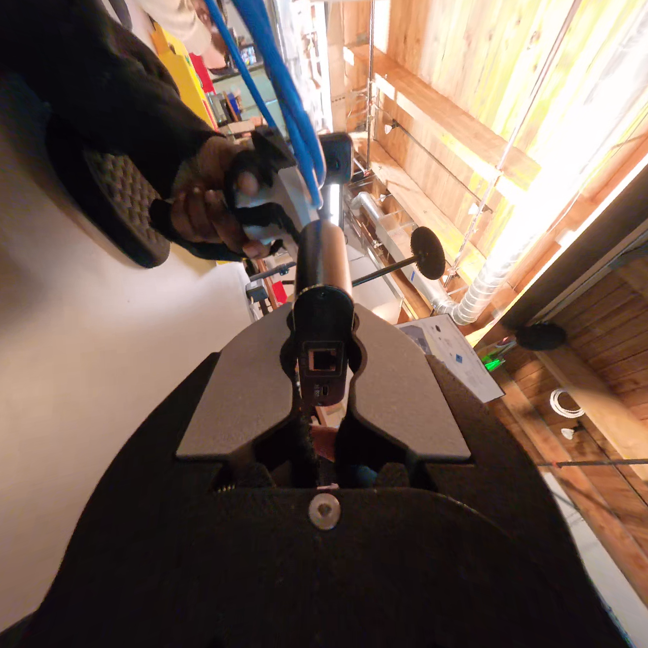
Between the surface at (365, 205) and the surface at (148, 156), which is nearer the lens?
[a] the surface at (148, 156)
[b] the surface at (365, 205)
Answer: [a]
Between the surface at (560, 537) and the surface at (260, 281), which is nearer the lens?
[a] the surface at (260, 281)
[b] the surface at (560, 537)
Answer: [b]
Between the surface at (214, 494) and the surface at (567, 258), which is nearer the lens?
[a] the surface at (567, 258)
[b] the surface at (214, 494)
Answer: [b]
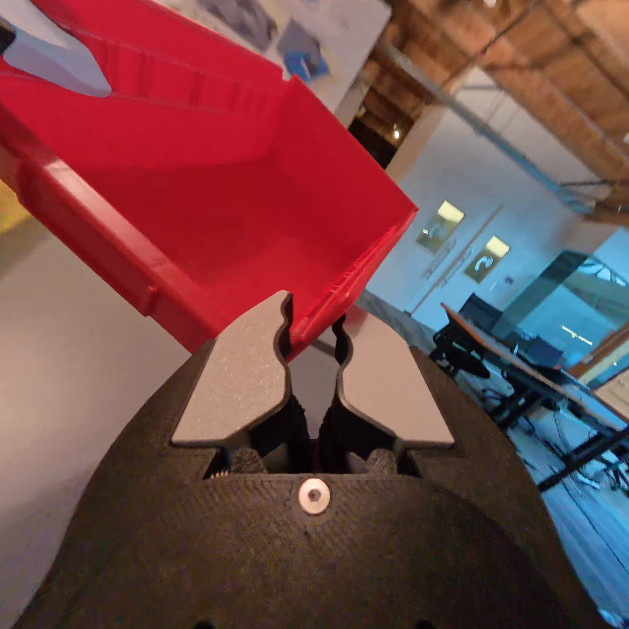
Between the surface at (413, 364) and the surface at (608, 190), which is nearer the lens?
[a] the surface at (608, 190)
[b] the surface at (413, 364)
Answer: [b]
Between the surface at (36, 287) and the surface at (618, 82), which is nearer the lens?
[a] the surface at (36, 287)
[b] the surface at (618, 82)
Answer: [a]
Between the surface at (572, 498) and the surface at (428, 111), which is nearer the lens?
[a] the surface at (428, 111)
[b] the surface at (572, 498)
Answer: [b]
